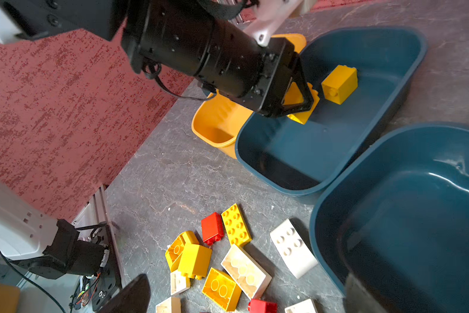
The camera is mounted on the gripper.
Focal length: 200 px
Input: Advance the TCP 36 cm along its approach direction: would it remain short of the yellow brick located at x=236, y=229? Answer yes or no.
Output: No
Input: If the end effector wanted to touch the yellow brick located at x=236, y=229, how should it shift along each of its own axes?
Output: Left: 0.9 cm; down: 12.4 cm; forward: 17.8 cm
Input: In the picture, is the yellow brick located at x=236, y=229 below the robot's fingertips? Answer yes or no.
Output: No
